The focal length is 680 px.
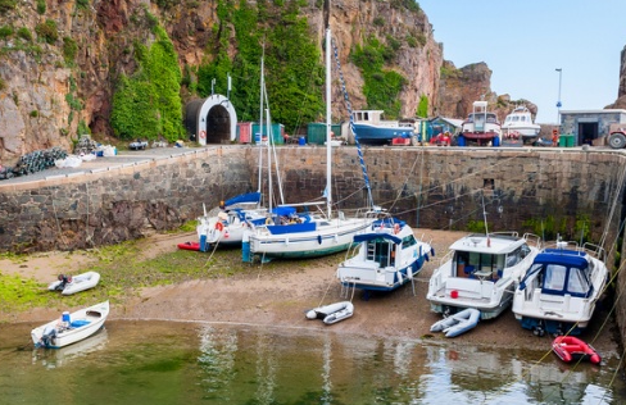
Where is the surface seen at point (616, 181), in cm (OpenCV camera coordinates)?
(1206, -86, 2867)

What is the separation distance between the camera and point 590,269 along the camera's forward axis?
74.5 ft

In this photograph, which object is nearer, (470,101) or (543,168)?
(543,168)

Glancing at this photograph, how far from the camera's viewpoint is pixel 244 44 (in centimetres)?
5215

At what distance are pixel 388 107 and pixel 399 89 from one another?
1.93 m

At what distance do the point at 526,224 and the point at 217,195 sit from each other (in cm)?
1616

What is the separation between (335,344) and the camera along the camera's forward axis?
21237mm

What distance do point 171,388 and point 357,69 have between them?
4165 centimetres

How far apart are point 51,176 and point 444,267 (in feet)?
57.9

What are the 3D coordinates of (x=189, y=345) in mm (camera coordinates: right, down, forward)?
(-3835, 4421, 20789)

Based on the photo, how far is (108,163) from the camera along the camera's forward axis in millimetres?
34166

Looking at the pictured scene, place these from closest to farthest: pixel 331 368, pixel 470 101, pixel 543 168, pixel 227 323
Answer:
1. pixel 331 368
2. pixel 227 323
3. pixel 543 168
4. pixel 470 101

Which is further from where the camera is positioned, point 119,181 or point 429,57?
point 429,57

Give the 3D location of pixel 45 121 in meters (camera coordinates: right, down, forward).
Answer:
(-14.49, -4.42, 35.50)

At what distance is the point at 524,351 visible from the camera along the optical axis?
20671mm

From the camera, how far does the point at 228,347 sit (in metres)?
20.7

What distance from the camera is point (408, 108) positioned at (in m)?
58.3

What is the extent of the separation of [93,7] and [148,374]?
3025 centimetres

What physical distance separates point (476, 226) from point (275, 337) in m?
15.6

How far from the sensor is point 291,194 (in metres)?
39.9

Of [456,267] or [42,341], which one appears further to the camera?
[456,267]

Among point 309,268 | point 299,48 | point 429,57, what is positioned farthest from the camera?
point 429,57

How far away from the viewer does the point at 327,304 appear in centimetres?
2416
